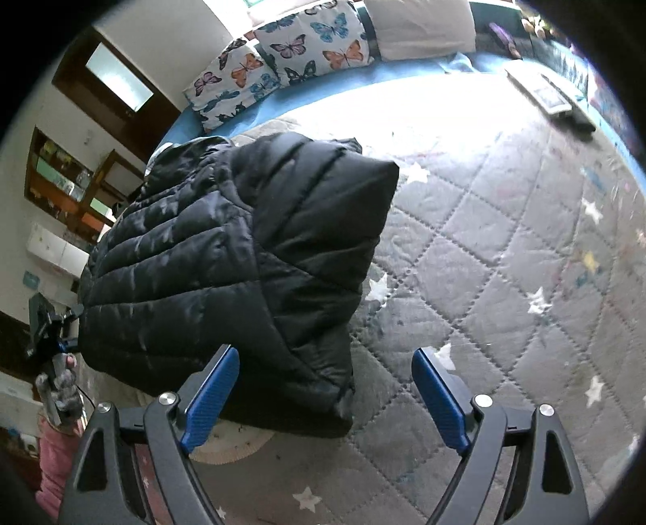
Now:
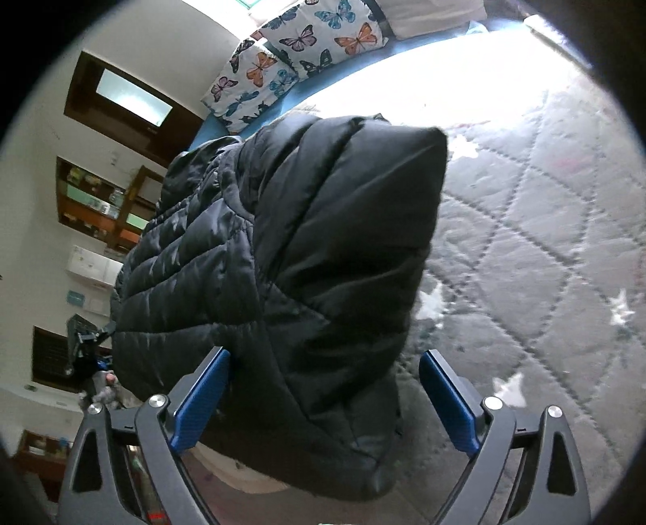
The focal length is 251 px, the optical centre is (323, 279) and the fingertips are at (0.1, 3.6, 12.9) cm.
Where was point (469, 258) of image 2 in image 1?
[410, 257]
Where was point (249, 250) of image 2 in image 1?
[247, 231]
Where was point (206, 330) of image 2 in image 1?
[199, 293]
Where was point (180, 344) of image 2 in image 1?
[170, 308]
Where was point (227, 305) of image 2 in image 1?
[223, 271]
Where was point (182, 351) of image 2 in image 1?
[173, 314]
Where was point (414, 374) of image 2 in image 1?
[364, 342]
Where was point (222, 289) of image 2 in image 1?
[218, 260]
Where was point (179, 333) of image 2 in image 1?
[169, 299]
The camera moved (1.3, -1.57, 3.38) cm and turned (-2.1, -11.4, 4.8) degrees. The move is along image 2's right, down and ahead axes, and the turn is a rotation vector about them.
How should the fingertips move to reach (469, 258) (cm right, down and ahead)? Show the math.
Same point in image 1: (410, 257)
Lens distortion: significant, but it mostly cancels in the depth
With the camera's turn undone = (410, 257) rotated by (2.1, 11.4, -4.8) degrees = (469, 235)
Shift in y = 235 − 258 = -23 px
Pixels from centre = 235 − 279 = -44 px
Depth = (focal length × move down − pixels from centre × move ahead) / shift = (251 × (-1.57) − (-44) × 3.38) / (-23) = (-394.07 − (-148.72)) / (-23) = -245.35 / (-23) = 10.7 cm
Right of the camera ≈ 7.1 cm
Down from the camera ≈ -1.0 cm
Offset = (right, down, depth) − fingertips = (7.1, -1.0, 10.7) − (0.1, 3.6, 12.9) = (7.0, -4.6, -2.2) cm
Is that point where the fingertips would close? no
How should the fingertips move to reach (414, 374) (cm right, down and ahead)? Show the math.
Same point in image 1: (364, 342)
Lens distortion: too large to triangulate
Estimated depth ≈ 11.0 cm
Right of the camera ≈ 4.4 cm
Down from the camera ≈ 4.6 cm
Offset = (right, down, depth) − fingertips = (4.4, 4.6, 11.0) − (0.1, 3.6, 12.9) = (4.3, 1.0, -1.9) cm
Is that point where the fingertips would close? maybe
